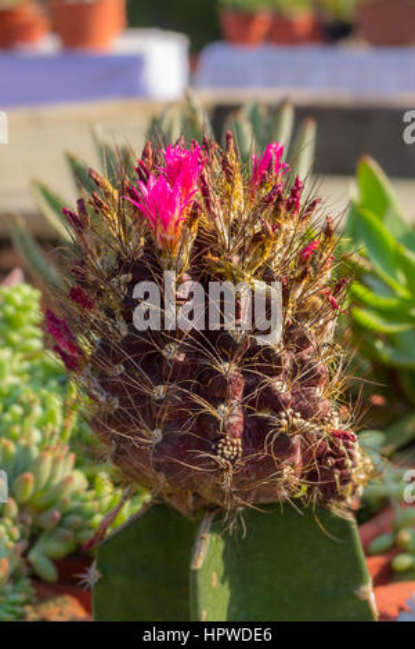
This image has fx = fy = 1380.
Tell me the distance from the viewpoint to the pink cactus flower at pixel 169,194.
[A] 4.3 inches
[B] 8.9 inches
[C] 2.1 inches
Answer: [B]
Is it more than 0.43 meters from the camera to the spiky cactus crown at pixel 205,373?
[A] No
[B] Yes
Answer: [A]
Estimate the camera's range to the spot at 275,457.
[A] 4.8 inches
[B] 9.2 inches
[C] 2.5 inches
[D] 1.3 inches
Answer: [B]
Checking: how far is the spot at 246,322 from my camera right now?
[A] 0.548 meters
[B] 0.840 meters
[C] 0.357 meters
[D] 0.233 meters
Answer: [D]
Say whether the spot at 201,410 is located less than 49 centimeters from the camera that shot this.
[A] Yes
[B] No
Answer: [A]
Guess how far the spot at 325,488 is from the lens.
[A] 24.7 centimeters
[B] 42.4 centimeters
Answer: [A]
